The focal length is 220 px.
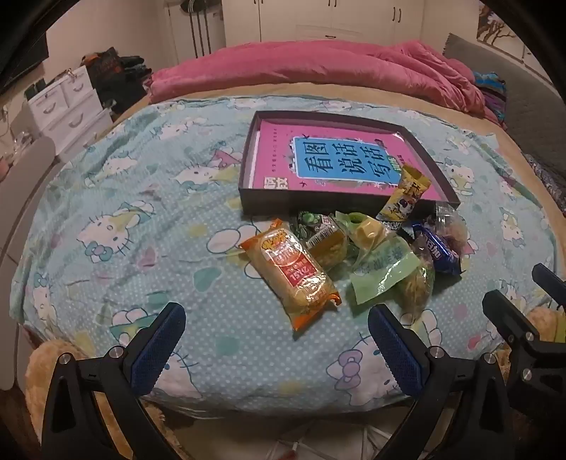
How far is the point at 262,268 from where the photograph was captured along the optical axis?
199mm

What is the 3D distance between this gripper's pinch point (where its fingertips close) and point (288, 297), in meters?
0.053

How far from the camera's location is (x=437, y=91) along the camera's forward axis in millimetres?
569

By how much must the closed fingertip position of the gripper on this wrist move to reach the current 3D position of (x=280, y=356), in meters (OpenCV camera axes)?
(0.001, 0.065, 0.042)

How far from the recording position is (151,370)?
67mm

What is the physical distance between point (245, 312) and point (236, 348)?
1.38 inches

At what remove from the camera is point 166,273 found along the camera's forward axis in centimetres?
20.7

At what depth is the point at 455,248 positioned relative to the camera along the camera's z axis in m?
0.213

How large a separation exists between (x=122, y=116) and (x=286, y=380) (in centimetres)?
85.8

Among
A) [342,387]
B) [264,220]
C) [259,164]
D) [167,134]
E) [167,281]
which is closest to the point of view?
[342,387]

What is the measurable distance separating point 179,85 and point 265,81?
0.868 feet

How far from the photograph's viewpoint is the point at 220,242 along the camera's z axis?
0.226 metres

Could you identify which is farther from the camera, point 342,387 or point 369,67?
point 369,67

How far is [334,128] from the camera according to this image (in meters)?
0.369

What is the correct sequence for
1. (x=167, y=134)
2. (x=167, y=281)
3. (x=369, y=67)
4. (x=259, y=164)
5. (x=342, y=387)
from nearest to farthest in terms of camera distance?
(x=342, y=387) → (x=167, y=281) → (x=259, y=164) → (x=167, y=134) → (x=369, y=67)

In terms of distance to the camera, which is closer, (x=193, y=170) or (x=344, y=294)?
(x=344, y=294)

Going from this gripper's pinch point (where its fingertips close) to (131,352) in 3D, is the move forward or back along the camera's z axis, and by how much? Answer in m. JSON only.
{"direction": "back", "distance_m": 0.067}

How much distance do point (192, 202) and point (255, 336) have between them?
18.1 centimetres

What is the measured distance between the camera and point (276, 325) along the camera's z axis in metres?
0.185

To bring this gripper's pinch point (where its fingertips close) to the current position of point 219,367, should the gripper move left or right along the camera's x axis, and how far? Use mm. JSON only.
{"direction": "left", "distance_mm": 53}

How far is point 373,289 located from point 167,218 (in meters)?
0.245

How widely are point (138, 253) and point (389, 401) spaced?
0.331 m

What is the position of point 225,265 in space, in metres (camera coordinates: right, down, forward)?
(-0.053, 0.023, 0.213)

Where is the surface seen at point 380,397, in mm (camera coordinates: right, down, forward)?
(104, 158, 163)

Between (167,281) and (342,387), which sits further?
(167,281)

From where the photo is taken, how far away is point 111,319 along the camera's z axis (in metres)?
0.178

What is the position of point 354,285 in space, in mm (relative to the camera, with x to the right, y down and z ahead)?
(67, 38, 182)
